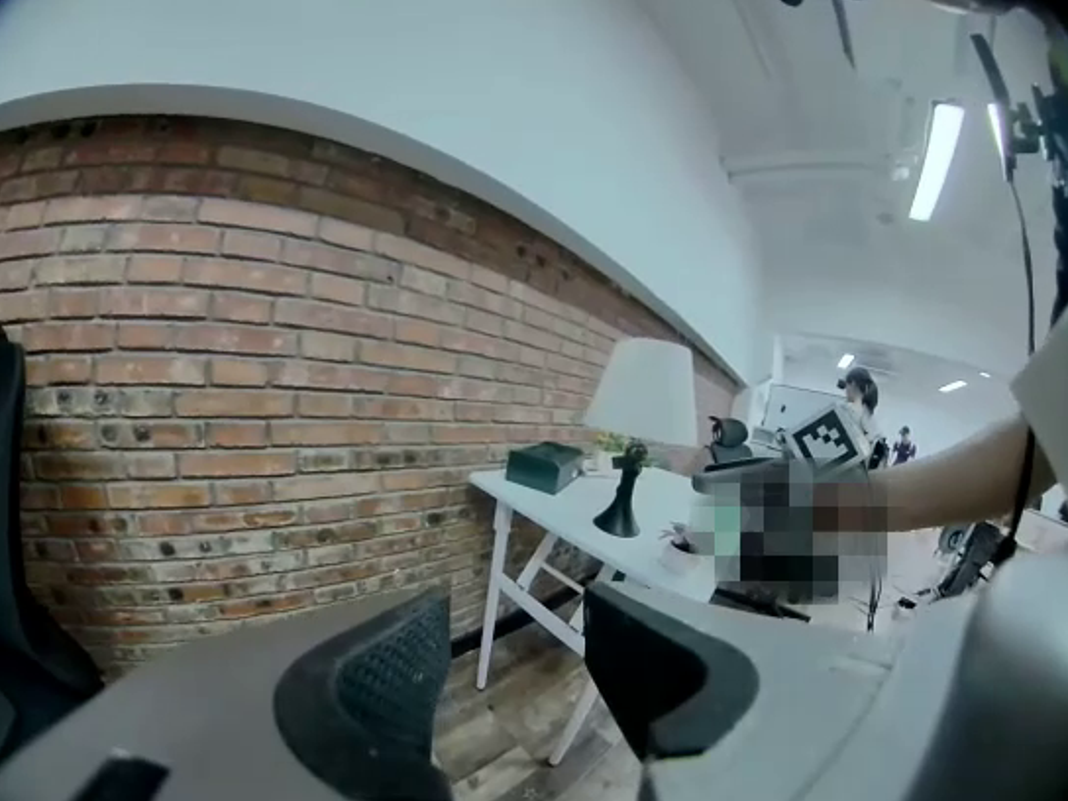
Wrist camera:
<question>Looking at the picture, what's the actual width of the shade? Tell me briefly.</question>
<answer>Around 16.6 cm across.</answer>
